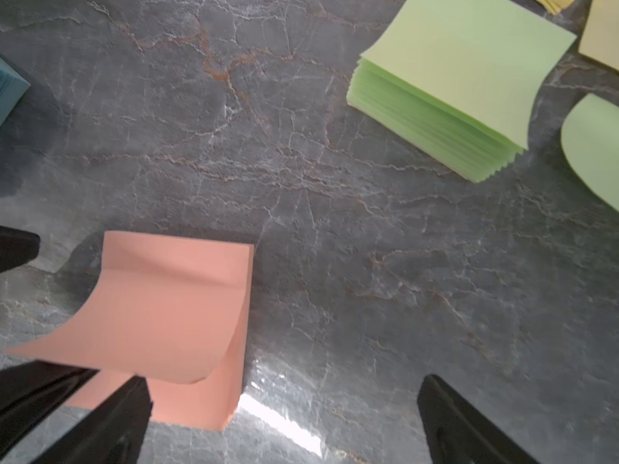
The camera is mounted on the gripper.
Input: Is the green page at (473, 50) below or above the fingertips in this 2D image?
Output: The green page at (473, 50) appears above the fingertips in the 2D image.
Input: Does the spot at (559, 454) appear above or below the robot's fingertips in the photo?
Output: In the photo, the spot at (559, 454) is below the robot's fingertips.
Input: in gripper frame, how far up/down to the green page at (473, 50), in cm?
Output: It's 10.3 cm up in the gripper's frame.
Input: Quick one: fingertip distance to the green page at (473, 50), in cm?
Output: It measures 16.8 cm.
